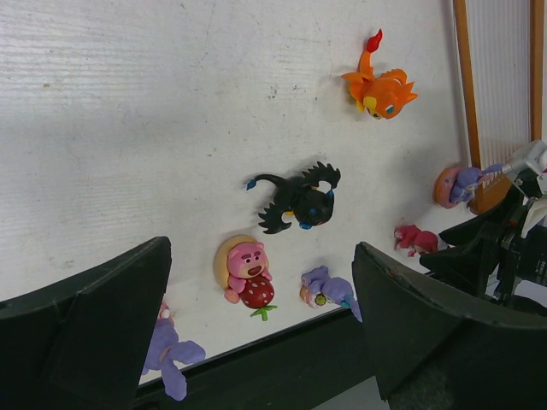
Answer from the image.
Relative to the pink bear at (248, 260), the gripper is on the right.
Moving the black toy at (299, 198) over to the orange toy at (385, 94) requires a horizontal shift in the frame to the right.
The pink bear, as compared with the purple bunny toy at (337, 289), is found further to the left in the image.
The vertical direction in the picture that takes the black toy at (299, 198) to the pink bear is down.
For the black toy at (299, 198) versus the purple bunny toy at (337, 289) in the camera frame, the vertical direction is up.
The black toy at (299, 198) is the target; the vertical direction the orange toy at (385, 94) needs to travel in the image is down.
